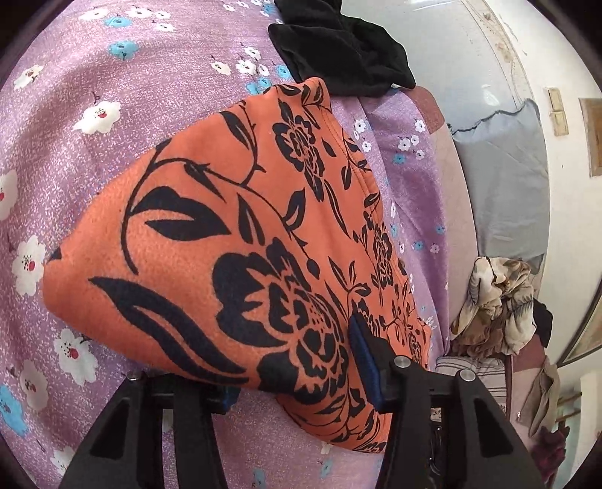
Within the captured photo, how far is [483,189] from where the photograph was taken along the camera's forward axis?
1.545 ft

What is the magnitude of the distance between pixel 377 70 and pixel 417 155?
0.184 m

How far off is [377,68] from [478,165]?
14.49 inches

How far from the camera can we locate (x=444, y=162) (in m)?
0.385

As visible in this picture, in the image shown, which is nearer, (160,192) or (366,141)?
(160,192)

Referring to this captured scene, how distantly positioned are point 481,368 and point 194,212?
101.3 cm

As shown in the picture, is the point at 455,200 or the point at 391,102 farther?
the point at 455,200

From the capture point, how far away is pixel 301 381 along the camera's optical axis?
74 mm

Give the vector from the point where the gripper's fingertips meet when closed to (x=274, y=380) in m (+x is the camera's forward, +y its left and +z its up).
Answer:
(-0.063, 0.008, -0.005)

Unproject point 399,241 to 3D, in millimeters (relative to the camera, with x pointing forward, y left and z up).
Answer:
(395, -181, 31)

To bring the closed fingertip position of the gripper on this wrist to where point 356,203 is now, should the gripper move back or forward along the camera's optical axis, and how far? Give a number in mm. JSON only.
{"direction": "forward", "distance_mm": 78}

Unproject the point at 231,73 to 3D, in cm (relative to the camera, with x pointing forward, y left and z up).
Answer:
(13.9, 5.7, 15.4)

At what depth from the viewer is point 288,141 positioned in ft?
0.422

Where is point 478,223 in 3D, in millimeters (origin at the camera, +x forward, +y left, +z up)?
(534, -534, 106)

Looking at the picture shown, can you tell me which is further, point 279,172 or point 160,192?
point 279,172

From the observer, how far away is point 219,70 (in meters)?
0.128

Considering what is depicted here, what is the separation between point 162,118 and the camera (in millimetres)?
92

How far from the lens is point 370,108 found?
13.57 inches

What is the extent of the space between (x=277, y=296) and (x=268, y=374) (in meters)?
0.027

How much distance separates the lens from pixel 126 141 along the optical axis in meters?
0.075

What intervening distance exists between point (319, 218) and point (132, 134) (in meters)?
0.119

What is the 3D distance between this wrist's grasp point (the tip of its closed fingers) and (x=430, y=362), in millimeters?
663

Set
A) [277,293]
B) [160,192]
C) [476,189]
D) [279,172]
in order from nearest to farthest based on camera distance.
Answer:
[160,192]
[277,293]
[279,172]
[476,189]

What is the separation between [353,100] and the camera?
1.016 feet

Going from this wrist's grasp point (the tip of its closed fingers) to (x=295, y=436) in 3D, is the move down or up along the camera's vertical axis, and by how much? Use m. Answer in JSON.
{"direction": "down", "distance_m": 0.092}

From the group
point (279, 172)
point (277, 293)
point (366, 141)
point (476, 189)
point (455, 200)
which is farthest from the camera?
point (476, 189)

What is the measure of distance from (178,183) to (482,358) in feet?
3.158
